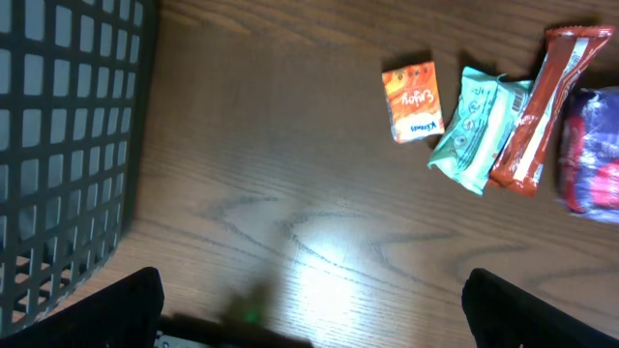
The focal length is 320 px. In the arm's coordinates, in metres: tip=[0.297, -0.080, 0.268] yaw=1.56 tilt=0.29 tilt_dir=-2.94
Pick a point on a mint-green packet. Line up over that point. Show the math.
Mint-green packet: at (493, 101)
Going straight down, the gripper lands at: (326, 162)
Gap right in the image ≈ 0.162 m
Gap up in the image ≈ 0.069 m
Image right, in the arm's axes = (cos(yaw), sin(yaw)) = (cos(1.56), sin(1.56)) = (0.011, 1.000)
Image up, in the arm's axes = (-sin(yaw), cos(yaw)) = (-1.000, 0.011)
Move = gap right × image right + gap up × image up = 0.162 × (0.011, 1.000) + 0.069 × (-1.000, 0.011) = (-0.067, 0.163) m
Goal = tip + move = (0.297, -0.080) + (-0.067, 0.163) = (0.230, 0.083) m
Distance to move = √((-0.067)² + 0.163²) = 0.176 m
Lined up to begin with (within 0.02 m)? 0.176 ≥ 0.02, so no
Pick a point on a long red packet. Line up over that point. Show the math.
Long red packet: at (574, 43)
Going straight down, the gripper lands at: (326, 162)
Gap right in the image ≈ 0.239 m
Gap up in the image ≈ 0.125 m
Image right, in the arm's axes = (cos(yaw), sin(yaw)) = (cos(1.56), sin(1.56)) = (0.011, 1.000)
Image up, in the arm's axes = (-sin(yaw), cos(yaw)) = (-1.000, 0.011)
Move = gap right × image right + gap up × image up = 0.239 × (0.011, 1.000) + 0.125 × (-1.000, 0.011) = (-0.122, 0.240) m
Goal = tip + move = (0.297, -0.080) + (-0.122, 0.240) = (0.175, 0.160) m
Distance to move = √((-0.122)² + 0.240²) = 0.269 m
Lined up to begin with (within 0.02 m)? 0.269 ≥ 0.02, so no
